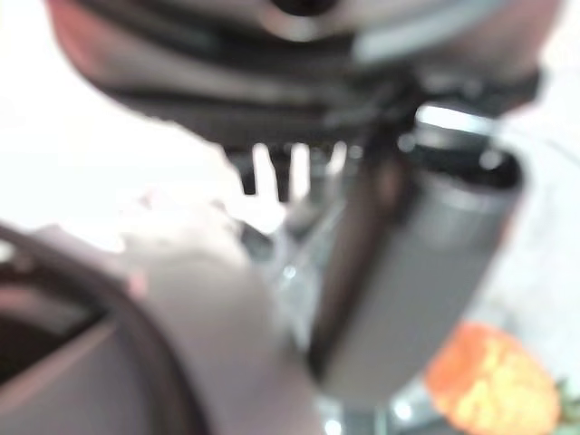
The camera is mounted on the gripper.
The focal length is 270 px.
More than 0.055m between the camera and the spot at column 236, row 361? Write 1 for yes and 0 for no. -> 1
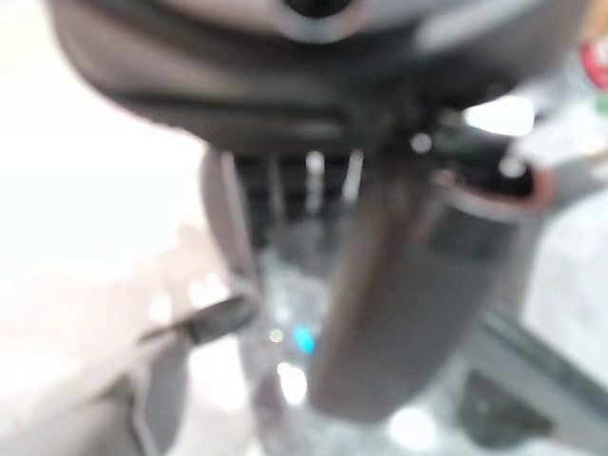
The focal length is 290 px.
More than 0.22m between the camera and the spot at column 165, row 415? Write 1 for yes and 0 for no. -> 0
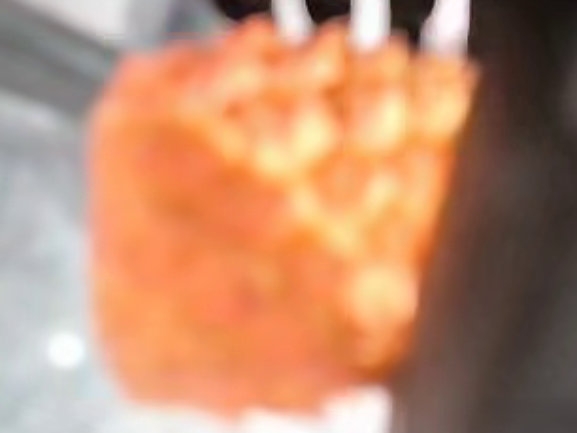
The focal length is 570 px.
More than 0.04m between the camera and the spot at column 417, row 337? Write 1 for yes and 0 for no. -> 1
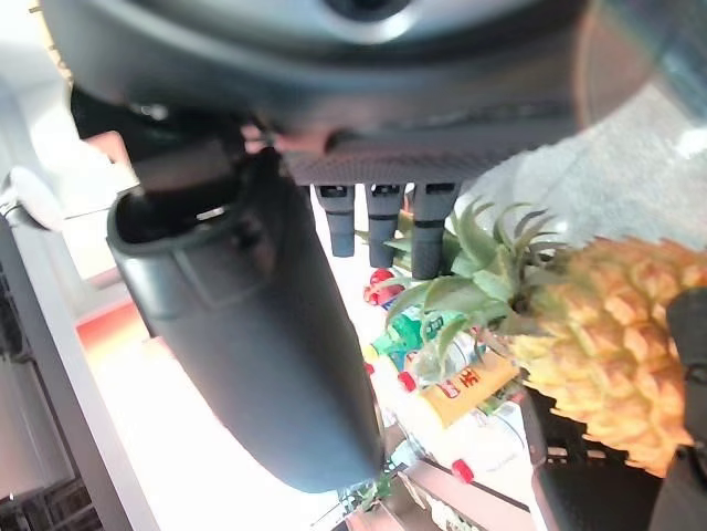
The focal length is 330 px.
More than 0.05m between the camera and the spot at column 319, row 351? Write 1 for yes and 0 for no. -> 1
